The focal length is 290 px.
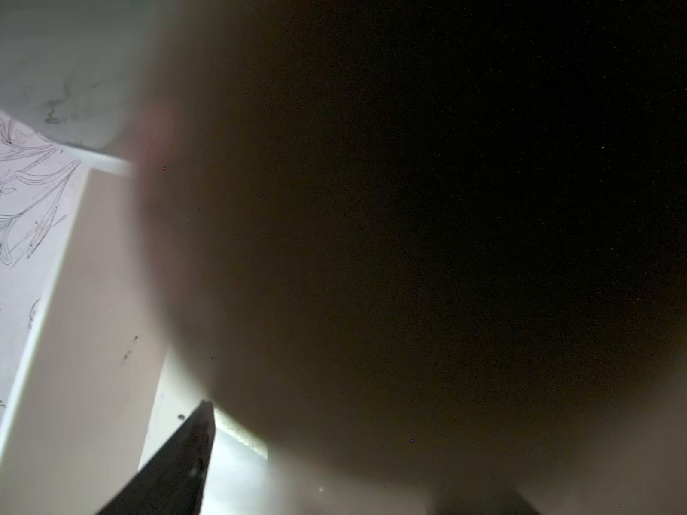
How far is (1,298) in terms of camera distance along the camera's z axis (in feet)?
0.736

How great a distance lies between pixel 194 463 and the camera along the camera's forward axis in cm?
7.3

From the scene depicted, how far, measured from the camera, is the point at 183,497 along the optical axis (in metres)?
0.064

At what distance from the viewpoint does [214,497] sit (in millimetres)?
164

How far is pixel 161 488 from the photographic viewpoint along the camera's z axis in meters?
0.061

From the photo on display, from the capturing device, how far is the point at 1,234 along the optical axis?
23.9 cm

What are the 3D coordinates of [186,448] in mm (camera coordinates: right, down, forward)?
(-42, 48, 74)

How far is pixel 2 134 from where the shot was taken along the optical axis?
0.267 metres

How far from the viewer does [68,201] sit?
0.240m

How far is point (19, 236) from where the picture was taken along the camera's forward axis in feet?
0.777
